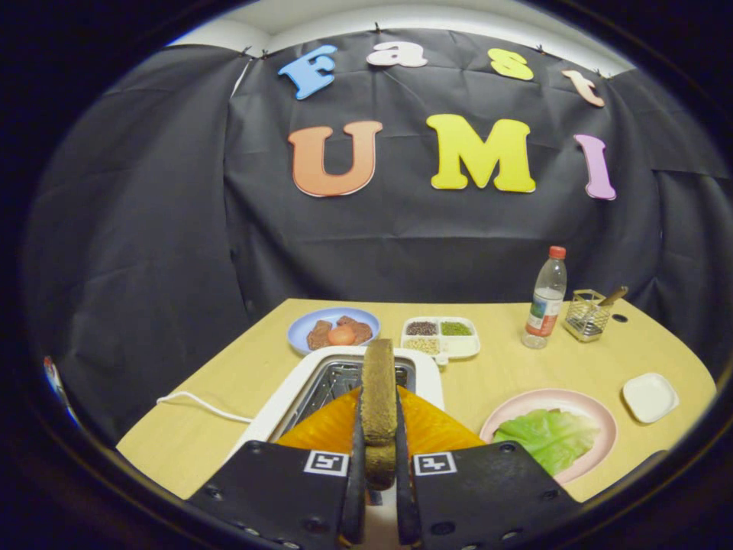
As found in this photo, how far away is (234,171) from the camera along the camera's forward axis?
688 millimetres

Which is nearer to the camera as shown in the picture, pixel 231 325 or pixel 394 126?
pixel 394 126

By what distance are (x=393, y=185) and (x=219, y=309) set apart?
74.2cm

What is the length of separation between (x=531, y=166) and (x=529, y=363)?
0.716m

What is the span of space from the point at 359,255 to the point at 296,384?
65.4 cm

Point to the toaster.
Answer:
[352,382]

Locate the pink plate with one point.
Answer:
[592, 409]

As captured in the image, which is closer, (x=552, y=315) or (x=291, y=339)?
(x=552, y=315)

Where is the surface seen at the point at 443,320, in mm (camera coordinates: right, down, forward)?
(177, 121, 540)

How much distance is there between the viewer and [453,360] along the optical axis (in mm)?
414

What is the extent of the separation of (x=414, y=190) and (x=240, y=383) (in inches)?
29.05

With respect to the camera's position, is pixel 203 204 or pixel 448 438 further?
pixel 203 204

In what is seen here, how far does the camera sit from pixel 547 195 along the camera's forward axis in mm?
625

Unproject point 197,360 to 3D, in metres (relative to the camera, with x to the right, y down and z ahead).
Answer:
(-0.570, 0.316, 0.617)

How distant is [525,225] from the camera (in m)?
0.672

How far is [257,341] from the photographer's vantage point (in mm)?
526

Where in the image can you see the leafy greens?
(547, 437)

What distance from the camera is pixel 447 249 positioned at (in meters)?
0.741

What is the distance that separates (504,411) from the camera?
237 mm

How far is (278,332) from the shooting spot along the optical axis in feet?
1.853
